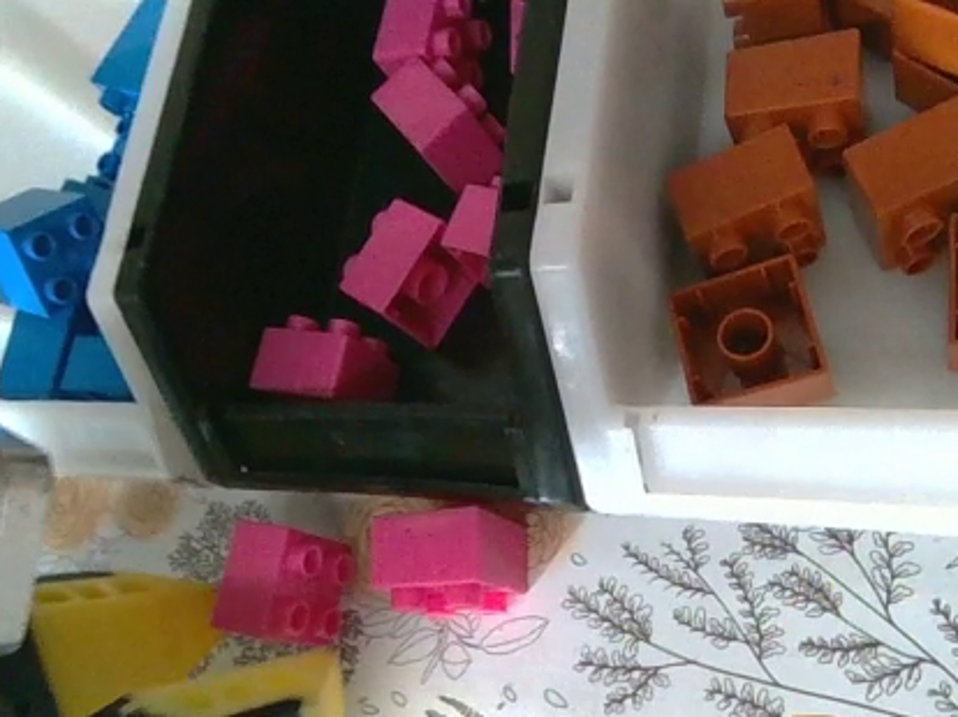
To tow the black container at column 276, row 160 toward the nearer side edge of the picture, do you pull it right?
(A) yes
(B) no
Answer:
B
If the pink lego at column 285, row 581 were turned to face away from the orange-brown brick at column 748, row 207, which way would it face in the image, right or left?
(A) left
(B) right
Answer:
A
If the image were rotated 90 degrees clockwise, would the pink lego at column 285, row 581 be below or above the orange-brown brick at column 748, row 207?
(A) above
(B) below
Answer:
A
